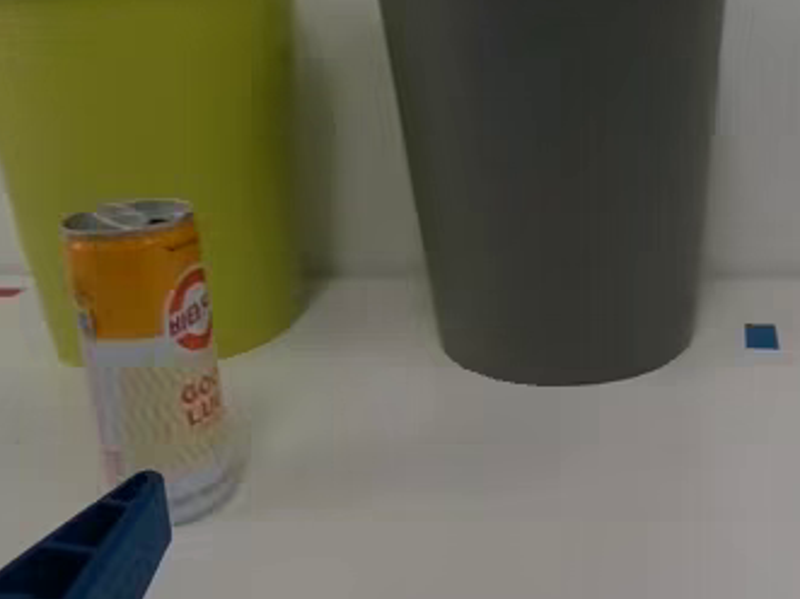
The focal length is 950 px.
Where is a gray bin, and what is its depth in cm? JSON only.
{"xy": [559, 155], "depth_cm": 47.5}
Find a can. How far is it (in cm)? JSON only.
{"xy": [141, 300], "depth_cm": 37.6}
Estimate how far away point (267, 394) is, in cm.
52.7
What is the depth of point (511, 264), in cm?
50.2
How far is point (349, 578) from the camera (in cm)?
36.6
